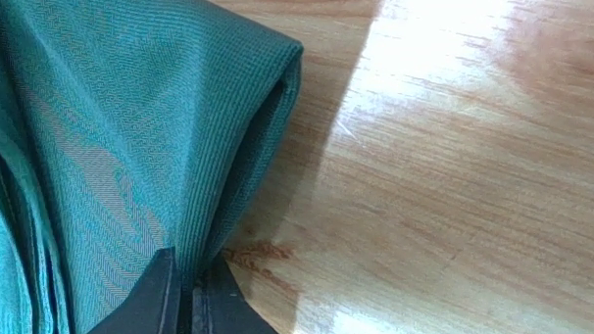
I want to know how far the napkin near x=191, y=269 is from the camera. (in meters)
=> Approximately 0.121 m.
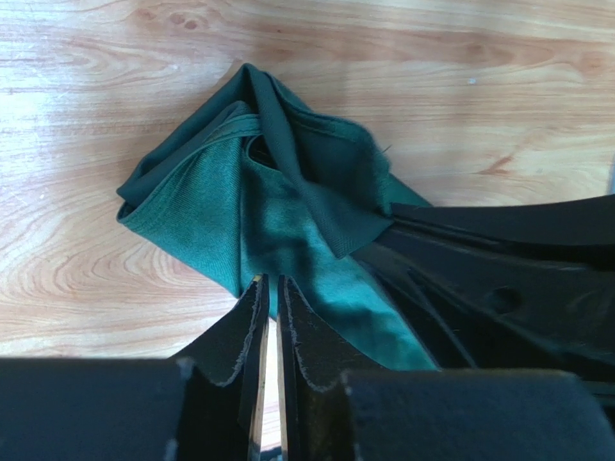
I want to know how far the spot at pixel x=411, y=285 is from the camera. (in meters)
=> Approximately 0.150 m.
